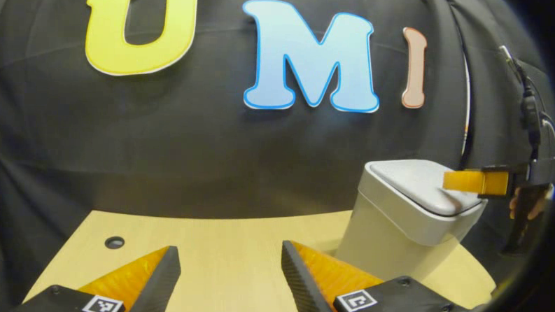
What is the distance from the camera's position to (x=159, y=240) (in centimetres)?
50.2

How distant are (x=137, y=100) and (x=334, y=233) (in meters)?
0.688

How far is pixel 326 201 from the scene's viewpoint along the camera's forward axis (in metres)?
0.660

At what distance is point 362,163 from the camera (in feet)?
2.119

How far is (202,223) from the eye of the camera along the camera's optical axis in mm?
605

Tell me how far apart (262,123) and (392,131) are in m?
0.415

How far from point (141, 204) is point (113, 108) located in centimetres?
31.5

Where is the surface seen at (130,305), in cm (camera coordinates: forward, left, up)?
(6.0, 5.6, -7.5)

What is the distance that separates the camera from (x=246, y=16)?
0.462 m

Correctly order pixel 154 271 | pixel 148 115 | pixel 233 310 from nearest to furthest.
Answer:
1. pixel 154 271
2. pixel 233 310
3. pixel 148 115

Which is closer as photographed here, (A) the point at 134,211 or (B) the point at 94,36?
(B) the point at 94,36

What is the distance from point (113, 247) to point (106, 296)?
1.789ft

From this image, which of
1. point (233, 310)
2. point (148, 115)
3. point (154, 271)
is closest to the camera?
point (154, 271)

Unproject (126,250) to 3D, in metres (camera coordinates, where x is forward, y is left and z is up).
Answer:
(0.436, 0.373, -0.289)

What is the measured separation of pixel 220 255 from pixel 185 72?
519 mm

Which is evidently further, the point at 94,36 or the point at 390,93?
the point at 390,93

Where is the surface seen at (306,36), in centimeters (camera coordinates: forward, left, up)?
(50.4, -9.2, 34.4)

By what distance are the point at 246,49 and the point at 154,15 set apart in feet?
0.852

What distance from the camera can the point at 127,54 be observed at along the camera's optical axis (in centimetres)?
39.3

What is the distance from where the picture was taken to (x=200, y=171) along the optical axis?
54.4 cm

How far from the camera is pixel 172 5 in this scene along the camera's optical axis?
38.7 cm

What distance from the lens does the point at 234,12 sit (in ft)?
1.484
